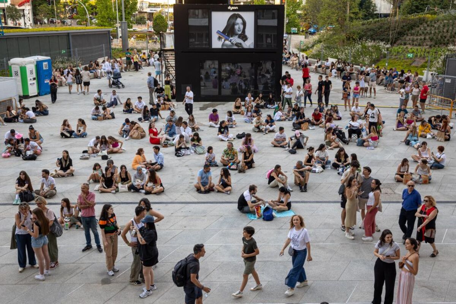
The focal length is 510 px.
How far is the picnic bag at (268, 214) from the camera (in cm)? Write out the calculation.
Endpoints: (268, 206), (268, 221)
True span ≈ 34.9 cm
Span in pixels = 221 − 206 = 15 px
Depth = focal length × true span / span in pixels = 510 × 34.9 / 15 = 1186.6 cm
